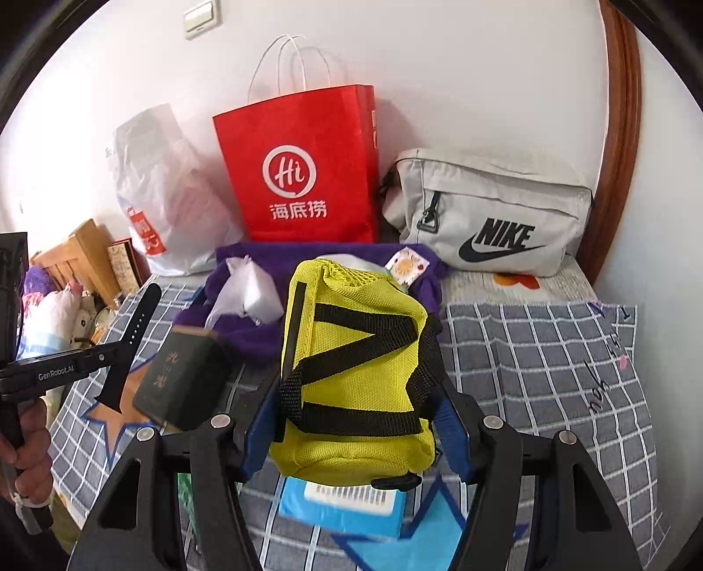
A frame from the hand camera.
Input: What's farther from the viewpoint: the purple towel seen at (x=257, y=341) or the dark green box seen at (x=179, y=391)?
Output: the purple towel
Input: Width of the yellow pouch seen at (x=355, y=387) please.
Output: 0.060m
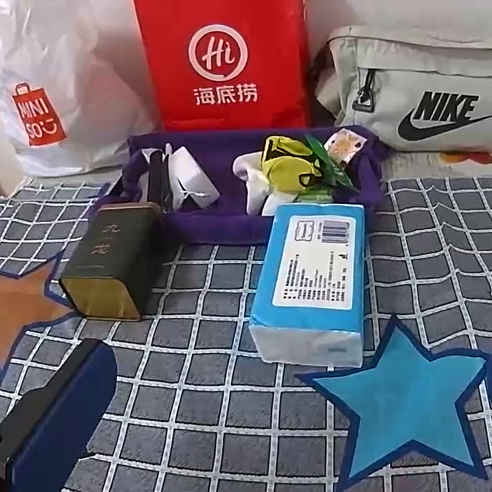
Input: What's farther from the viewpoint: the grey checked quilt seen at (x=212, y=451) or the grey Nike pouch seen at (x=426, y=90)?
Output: the grey Nike pouch
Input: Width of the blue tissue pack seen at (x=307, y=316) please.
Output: 0.089m
